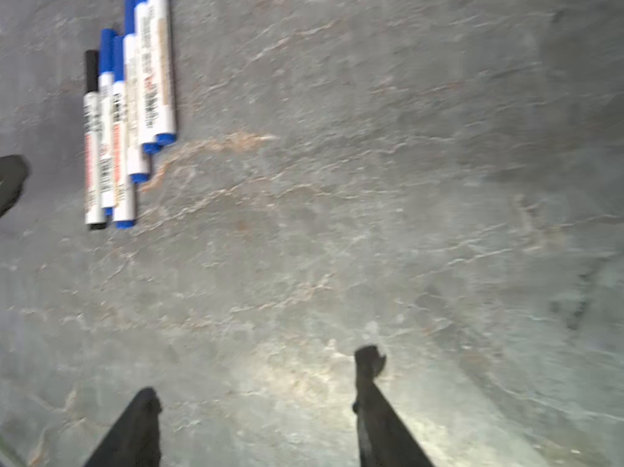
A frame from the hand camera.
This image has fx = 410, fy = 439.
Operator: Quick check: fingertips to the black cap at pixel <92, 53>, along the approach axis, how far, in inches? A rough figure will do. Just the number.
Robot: 11
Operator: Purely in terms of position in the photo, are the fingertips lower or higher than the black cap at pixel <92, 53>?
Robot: Lower
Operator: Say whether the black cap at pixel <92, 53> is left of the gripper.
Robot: Yes
